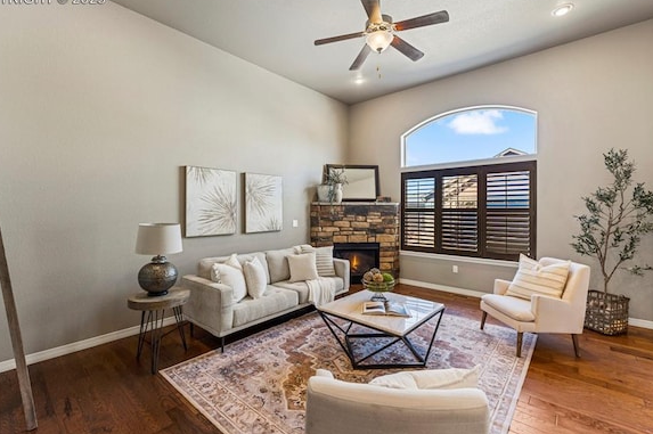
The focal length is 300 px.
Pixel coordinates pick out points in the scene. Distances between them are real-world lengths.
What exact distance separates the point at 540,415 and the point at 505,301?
48.0 inches

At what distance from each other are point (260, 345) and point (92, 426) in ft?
4.54

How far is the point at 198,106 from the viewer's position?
151 inches

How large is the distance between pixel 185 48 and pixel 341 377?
408cm

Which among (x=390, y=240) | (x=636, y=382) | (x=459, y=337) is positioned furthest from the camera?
(x=390, y=240)

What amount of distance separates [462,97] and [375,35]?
2.84 meters

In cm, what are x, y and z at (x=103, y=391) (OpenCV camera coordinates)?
(-170, 132, 235)

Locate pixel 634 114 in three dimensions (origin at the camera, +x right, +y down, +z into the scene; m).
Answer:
(3.63, -1.21, 3.44)

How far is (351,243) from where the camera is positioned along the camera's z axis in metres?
5.41

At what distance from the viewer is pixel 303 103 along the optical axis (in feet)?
17.3

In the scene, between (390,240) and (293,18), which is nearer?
(293,18)

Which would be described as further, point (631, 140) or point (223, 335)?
point (631, 140)

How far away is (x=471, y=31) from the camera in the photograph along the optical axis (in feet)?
11.6

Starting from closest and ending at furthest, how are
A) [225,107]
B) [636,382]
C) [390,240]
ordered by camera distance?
[636,382]
[225,107]
[390,240]

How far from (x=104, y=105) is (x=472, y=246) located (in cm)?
515

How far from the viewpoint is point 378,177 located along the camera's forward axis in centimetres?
583

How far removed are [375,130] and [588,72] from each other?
3.21m

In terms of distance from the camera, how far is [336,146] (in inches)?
237

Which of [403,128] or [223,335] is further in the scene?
[403,128]

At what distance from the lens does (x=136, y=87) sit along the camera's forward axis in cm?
331

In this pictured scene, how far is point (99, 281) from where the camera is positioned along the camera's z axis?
123 inches

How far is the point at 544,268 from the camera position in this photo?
314 centimetres

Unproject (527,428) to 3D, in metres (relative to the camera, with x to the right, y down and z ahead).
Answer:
(1.29, 1.36, 1.96)
